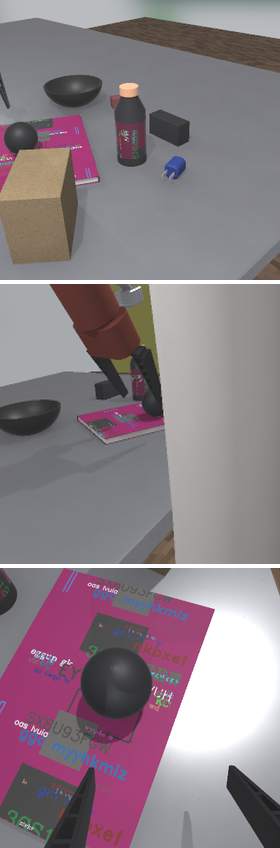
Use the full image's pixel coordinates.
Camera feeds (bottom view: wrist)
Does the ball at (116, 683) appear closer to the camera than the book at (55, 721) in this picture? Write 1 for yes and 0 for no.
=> 1
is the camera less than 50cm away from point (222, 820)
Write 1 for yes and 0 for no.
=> 1
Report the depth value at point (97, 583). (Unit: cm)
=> about 25.8cm
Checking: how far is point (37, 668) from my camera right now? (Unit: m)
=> about 0.231m
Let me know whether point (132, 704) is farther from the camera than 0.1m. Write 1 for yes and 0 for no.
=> 1
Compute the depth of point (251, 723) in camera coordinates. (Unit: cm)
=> about 22.3cm
